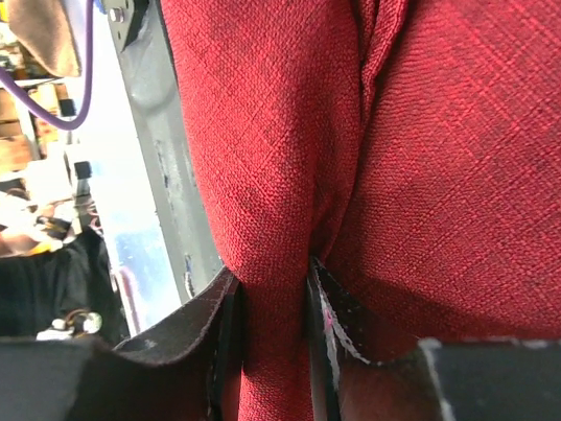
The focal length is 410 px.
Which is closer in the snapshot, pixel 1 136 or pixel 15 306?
pixel 15 306

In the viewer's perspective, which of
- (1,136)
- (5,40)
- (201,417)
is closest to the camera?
(201,417)

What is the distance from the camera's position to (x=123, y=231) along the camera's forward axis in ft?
1.688

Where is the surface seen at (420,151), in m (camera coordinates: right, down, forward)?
(0.033, -0.014, 0.096)

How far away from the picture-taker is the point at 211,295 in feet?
0.345

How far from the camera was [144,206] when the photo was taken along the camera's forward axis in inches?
14.76

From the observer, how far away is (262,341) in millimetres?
120

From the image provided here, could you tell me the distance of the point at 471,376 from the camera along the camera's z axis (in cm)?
3.3

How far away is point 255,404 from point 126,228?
40.3cm

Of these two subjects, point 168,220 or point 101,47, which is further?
point 101,47

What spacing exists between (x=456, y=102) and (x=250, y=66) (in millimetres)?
48

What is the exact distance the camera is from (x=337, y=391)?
0.225ft

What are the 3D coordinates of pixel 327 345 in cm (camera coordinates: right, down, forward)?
(1.0, 2.8, 8.4)

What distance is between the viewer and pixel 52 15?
53.7cm

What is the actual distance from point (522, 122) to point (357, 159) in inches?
1.79

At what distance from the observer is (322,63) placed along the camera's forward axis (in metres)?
0.097

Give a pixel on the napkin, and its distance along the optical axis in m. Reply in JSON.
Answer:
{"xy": [450, 167], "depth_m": 0.090}
